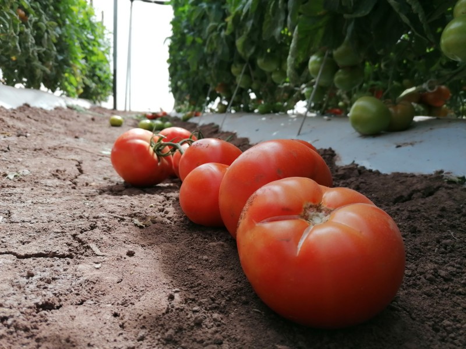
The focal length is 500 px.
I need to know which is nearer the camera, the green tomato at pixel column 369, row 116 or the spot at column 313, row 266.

spot at column 313, row 266

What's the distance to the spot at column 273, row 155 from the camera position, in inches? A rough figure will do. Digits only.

20

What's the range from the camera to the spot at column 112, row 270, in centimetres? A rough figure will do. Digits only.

50

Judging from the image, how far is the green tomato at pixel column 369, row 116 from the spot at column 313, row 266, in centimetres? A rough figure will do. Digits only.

53

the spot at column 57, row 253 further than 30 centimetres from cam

Yes

